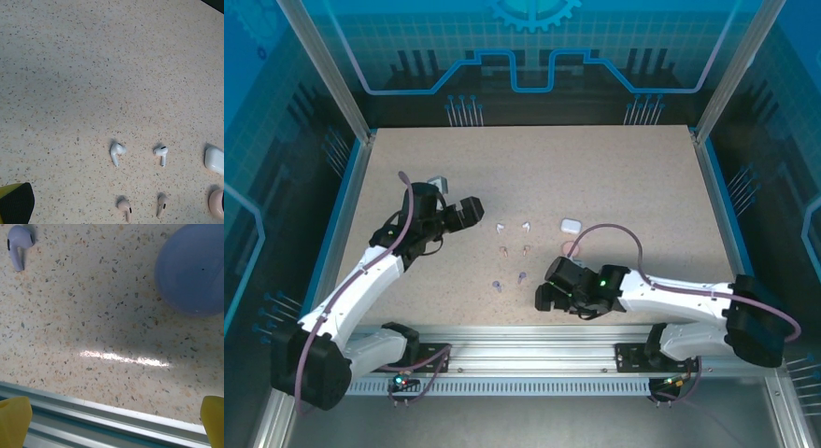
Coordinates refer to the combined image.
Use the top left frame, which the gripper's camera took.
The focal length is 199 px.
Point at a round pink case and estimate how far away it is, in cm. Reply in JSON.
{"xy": [216, 202], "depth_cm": 33.3}
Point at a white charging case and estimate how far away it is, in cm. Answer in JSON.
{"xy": [217, 160], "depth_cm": 35.6}
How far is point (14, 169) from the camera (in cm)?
22.2
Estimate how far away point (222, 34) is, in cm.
52.4
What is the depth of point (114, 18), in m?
0.35
